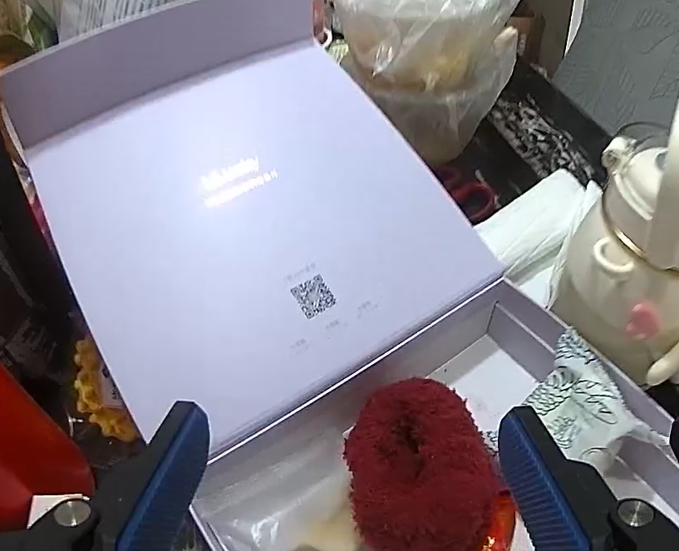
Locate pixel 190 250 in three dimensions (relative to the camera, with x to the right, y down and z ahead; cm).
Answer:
(-8.0, -1.3, 26.5)

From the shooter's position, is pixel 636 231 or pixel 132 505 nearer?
pixel 132 505

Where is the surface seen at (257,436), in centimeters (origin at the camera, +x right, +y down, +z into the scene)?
(-4.0, 7.8, 23.6)

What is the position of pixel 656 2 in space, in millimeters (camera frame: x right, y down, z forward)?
(515, -446, 625)

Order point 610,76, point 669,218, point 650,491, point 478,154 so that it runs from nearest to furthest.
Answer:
point 669,218, point 650,491, point 478,154, point 610,76

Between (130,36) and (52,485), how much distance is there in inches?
10.29

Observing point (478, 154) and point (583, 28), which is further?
point (583, 28)

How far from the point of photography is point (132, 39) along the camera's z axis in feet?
0.89

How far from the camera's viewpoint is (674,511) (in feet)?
0.77

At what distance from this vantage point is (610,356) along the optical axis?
9.92 inches

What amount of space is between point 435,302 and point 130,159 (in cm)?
19.6

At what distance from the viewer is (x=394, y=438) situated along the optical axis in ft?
0.78

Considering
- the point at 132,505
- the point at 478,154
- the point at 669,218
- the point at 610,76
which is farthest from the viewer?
the point at 610,76

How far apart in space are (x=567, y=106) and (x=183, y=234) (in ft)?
1.65

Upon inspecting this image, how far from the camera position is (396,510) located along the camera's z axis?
0.657 feet

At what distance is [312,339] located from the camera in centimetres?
25.8

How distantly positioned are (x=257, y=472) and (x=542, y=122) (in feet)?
1.58

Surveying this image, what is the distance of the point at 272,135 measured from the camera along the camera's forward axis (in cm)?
30.5

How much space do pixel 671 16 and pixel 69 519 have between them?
90.3 centimetres

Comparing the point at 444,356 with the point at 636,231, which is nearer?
the point at 636,231

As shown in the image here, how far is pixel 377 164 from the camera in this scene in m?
0.31

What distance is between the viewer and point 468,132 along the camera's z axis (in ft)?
1.50

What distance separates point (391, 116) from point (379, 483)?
0.30 metres
